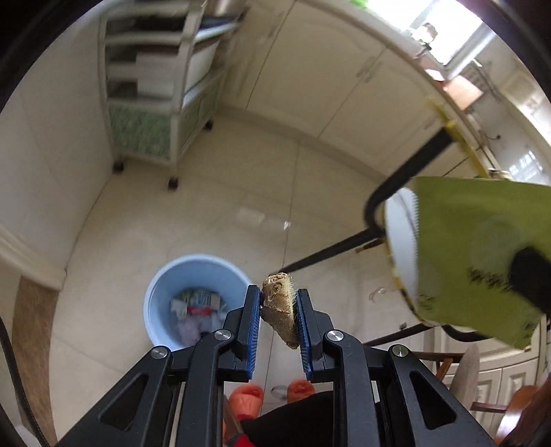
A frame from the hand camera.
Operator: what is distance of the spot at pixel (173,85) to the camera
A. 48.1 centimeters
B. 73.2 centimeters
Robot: A. 48.1 centimeters
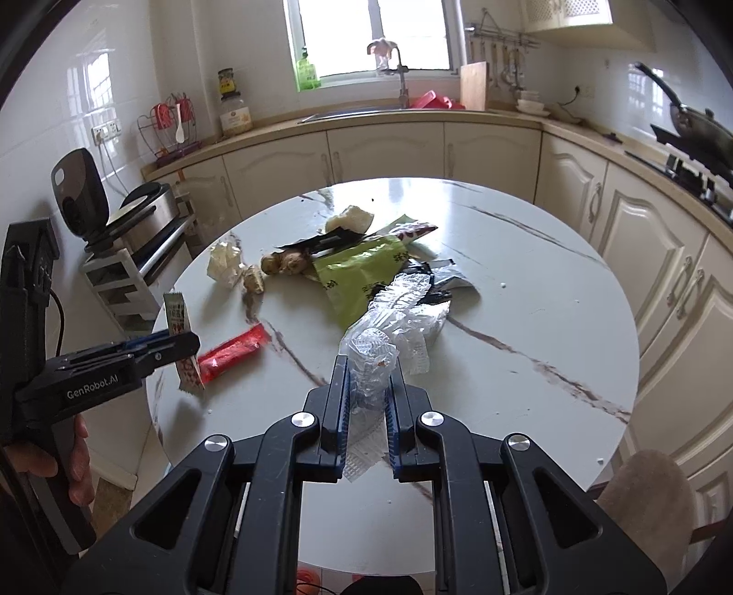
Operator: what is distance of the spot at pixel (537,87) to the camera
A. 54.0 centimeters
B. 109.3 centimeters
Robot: B. 109.3 centimeters
